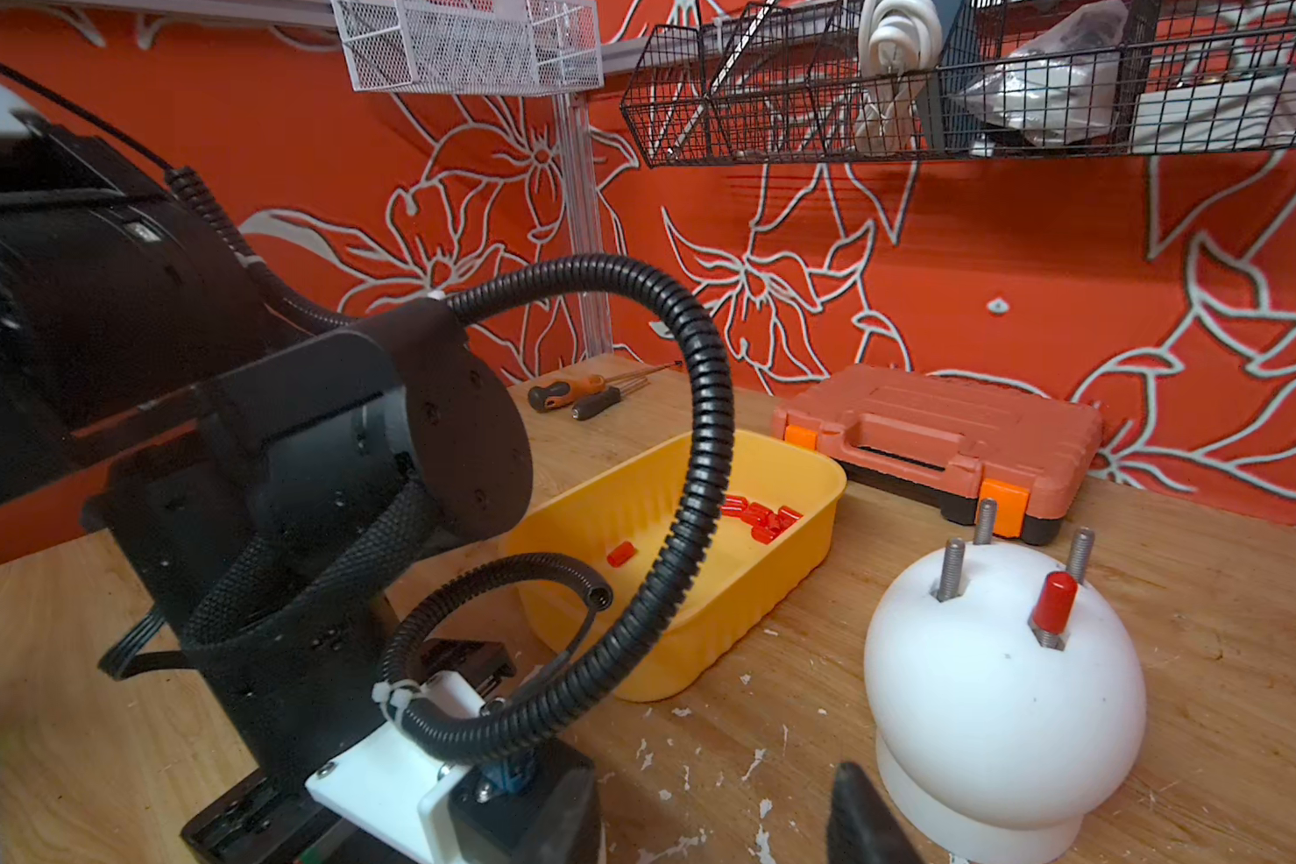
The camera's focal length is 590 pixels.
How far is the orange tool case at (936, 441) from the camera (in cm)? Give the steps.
True span ≈ 26.8 cm
Endpoints: (788, 400), (1081, 481)
Span in the image = √((1081 − 788)² + (481 − 400)²) = 304 px
Distance = focal length × true span ÷ span in the image = 590 × 26.8 ÷ 304 = 52.0 cm
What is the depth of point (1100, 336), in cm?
56.7
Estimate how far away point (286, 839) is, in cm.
18.9
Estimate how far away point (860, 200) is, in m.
0.674
